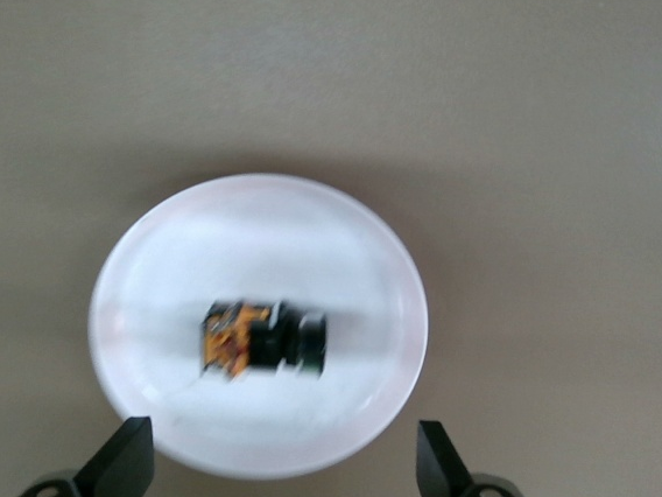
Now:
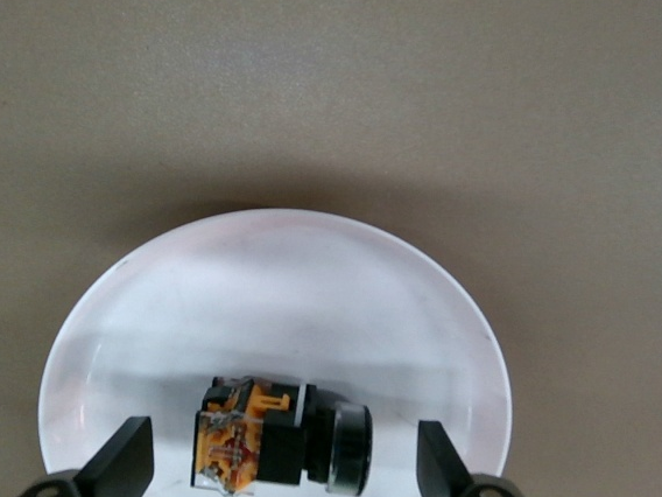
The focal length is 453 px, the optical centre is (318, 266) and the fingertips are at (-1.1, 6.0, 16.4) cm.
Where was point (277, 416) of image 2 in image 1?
[259, 323]
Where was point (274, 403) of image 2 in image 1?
[257, 315]
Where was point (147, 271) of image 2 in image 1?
[160, 226]
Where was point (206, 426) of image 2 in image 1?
[209, 332]
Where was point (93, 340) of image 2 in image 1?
[124, 279]
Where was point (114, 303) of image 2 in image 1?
[138, 251]
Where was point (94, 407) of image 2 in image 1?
[129, 329]
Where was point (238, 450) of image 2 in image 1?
[233, 347]
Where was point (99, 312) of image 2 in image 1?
[127, 258]
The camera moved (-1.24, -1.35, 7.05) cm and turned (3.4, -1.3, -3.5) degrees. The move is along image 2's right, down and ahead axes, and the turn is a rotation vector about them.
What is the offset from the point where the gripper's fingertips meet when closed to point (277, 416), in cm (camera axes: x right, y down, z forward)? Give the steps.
Same point in image 1: (259, 323)
Lens distortion: small
Without the rotation = (259, 323) rotated by (-3.4, 1.3, 3.5) degrees = (265, 347)
Parallax in y = 347 − 416 = -69 px
Pixels from centre = 347 − 266 = 81 px
Depth = (focal length × move down − pixels from centre × move ahead) ÷ parallax = (453 × (-1.35) − 81 × 7.05) ÷ (-69) = (-611.55 − 571.05) ÷ (-69) = -1182.6 ÷ (-69) = 17.1 cm
Right of the camera = (x − centre x) × depth ÷ focal length = (277 − 318) × 17.1 ÷ 453 = -1.5 cm
Down from the camera = (y − centre y) × depth ÷ focal length = (416 − 266) × 17.1 ÷ 453 = 5.7 cm
Offset = (right, down, depth) − fingertips = (-1.5, 5.7, 17.1) − (-1.1, 6.0, 16.4) = (-0.4, -0.3, 0.7) cm
If I closed now, would that point be between the fingertips? maybe
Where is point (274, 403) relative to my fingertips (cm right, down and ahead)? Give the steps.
Same point in image 1: (257, 315)
Lens distortion: small
Without the rotation = (257, 315) rotated by (-3.4, 1.3, 3.5) degrees = (263, 339)
Parallax in y = 339 − 403 = -64 px
Pixels from centre = 339 − 266 = 73 px
Depth = (focal length × move down − pixels from centre × move ahead) ÷ parallax = (453 × (-1.35) − 73 × 7.05) ÷ (-64) = (-611.55 − 514.65) ÷ (-64) = -1126.2 ÷ (-64) = 17.6 cm
Right of the camera = (x − centre x) × depth ÷ focal length = (274 − 318) × 17.6 ÷ 453 = -1.7 cm
Down from the camera = (y − centre y) × depth ÷ focal length = (403 − 266) × 17.6 ÷ 453 = 5.3 cm
Offset = (right, down, depth) − fingertips = (-1.7, 5.3, 17.6) − (-1.1, 6.0, 16.4) = (-0.6, -0.7, 1.2) cm
If I closed now, would that point be between the fingertips? maybe
